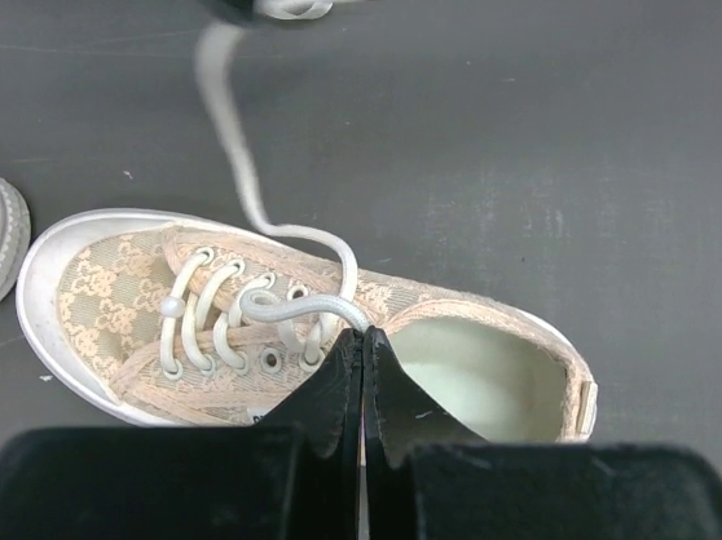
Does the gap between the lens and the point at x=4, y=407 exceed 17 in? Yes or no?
no
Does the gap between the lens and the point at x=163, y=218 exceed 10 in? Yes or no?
no
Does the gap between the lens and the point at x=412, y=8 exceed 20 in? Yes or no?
no
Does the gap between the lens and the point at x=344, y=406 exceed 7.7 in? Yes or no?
no
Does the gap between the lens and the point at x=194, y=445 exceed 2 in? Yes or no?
no
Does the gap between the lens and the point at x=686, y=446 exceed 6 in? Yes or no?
yes
